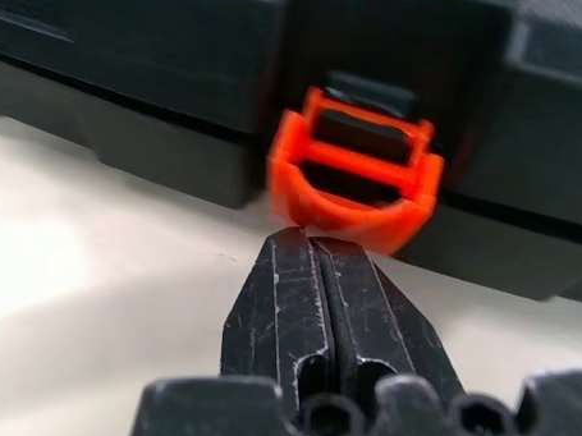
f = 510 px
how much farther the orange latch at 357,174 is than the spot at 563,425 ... 3.7 centimetres
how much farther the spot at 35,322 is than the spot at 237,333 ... 3.7 centimetres
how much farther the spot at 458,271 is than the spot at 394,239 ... 2.9 centimetres
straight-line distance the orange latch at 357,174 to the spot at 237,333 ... 3.6 centimetres
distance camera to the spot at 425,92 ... 8.6 centimetres
